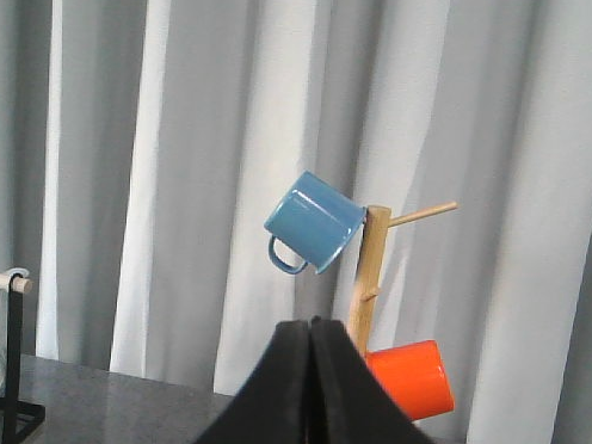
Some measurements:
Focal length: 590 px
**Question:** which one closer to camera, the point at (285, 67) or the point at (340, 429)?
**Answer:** point at (340, 429)

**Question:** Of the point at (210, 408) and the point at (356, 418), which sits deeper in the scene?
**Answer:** point at (210, 408)

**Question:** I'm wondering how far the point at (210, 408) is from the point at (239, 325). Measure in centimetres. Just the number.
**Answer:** 10.1

